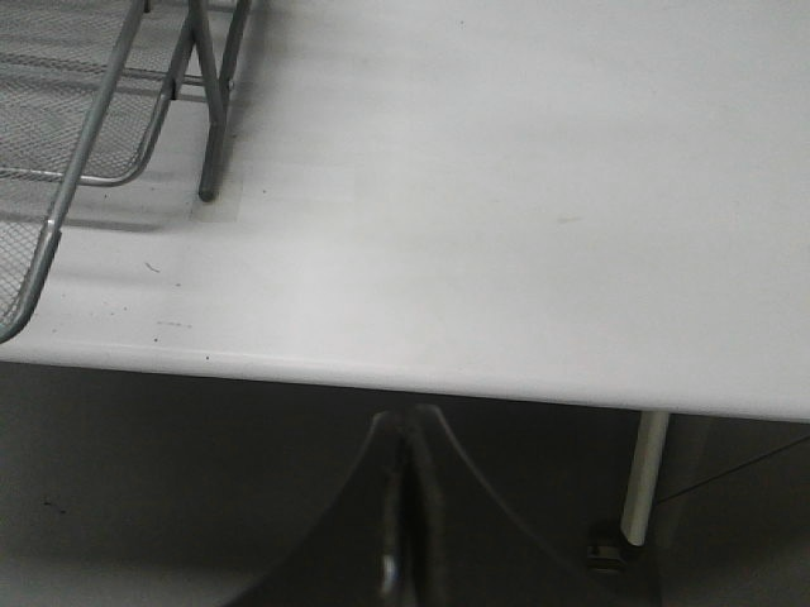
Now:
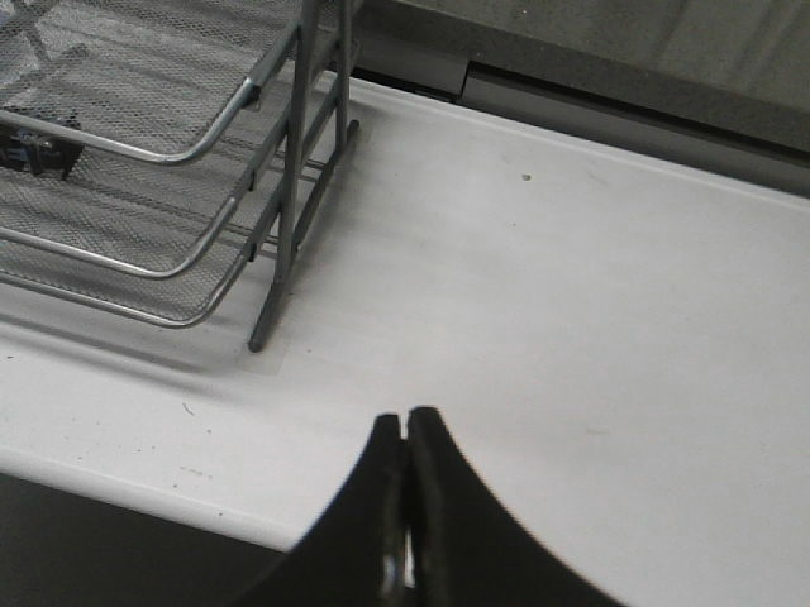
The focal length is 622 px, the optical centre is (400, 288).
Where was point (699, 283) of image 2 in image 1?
[664, 53]
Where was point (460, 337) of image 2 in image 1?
[419, 151]
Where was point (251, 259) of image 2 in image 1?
[173, 99]
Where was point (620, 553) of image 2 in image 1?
[602, 327]
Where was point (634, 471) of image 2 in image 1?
[610, 250]
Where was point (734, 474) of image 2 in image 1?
[710, 236]
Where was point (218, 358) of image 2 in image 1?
[171, 214]
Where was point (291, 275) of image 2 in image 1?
[229, 116]
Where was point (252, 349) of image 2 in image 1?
[204, 199]
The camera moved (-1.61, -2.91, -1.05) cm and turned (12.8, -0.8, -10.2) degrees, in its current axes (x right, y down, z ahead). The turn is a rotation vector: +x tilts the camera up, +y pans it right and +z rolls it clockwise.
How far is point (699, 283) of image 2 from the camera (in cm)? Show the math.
Same point in image 1: (664, 53)
Lens distortion: small
Corrected for the turn = (664, 53) rotated by (-12.8, 0.8, 10.2) degrees = (685, 248)
Disparity in y = 248 − 283 = -35 px
Pixels from centre = 248 − 288 = -40 px
Depth = (focal length × move down − pixels from centre × move ahead) ÷ disparity = (622 × (-2.91) − (-40) × (-1.05)) ÷ (-35) = (-1810.02 − 42) ÷ (-35) = -1852.02 ÷ (-35) = 52.9 cm
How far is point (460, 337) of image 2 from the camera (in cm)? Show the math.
Same point in image 1: (419, 151)
Lens distortion: small
Corrected for the turn = (419, 151) rotated by (-12.8, 0.8, 10.2) degrees = (438, 297)
Disparity in y = 297 − 337 = -40 px
Pixels from centre = 297 − 288 = 9 px
Depth = (focal length × move down − pixels from centre × move ahead) ÷ disparity = (622 × (-2.91) − 9 × (-1.05)) ÷ (-40) = (-1810.02 − (-9.45)) ÷ (-40) = -1800.57 ÷ (-40) = 45.0 cm
